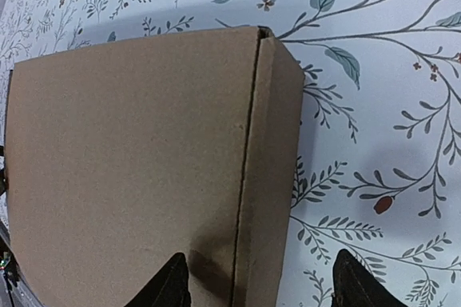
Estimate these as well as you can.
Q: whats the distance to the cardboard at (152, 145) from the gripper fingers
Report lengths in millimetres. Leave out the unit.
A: 64
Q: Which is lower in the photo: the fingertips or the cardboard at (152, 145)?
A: the fingertips
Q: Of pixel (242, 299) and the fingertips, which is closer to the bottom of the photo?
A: pixel (242, 299)
